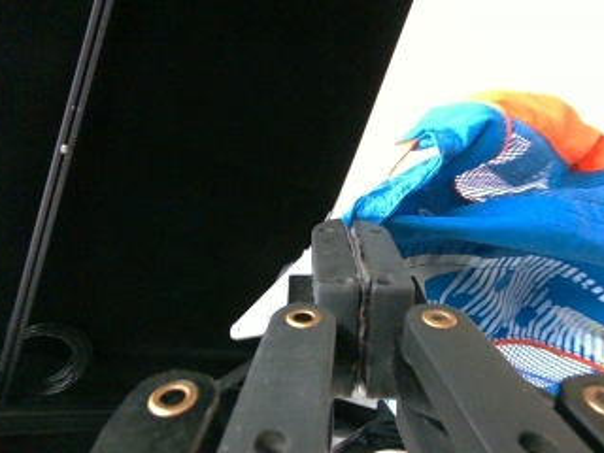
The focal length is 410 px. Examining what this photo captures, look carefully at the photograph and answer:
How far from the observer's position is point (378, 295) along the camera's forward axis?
80 mm

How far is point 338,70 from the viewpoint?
1.31m

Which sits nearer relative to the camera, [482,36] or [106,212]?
[482,36]

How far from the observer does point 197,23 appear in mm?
1102

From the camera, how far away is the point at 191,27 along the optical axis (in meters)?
1.10

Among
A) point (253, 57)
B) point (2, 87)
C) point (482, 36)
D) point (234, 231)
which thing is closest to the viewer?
point (482, 36)

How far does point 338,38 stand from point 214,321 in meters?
1.07

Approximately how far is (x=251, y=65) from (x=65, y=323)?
0.99 m

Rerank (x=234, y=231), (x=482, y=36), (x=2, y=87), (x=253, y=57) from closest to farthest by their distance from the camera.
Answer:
(x=482, y=36) < (x=2, y=87) < (x=253, y=57) < (x=234, y=231)

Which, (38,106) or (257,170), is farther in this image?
(257,170)

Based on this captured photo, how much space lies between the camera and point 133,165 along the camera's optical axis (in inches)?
46.78

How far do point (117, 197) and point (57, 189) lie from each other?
0.521 ft

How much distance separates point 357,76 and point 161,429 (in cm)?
140.2

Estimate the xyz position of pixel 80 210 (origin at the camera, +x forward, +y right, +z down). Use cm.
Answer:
(118.4, -63.5, -4.6)

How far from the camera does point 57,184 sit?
1.09 metres

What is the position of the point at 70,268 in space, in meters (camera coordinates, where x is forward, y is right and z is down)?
(1.246, -0.696, 0.128)

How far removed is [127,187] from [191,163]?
0.649 feet

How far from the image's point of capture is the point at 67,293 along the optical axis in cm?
127.1

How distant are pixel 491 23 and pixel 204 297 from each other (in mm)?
1246

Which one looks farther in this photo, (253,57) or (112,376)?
(112,376)

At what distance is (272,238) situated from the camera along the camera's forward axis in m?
1.47

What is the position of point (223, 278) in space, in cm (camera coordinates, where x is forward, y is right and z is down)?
(146.9, -27.8, 18.5)

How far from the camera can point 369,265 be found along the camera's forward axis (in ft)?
0.29
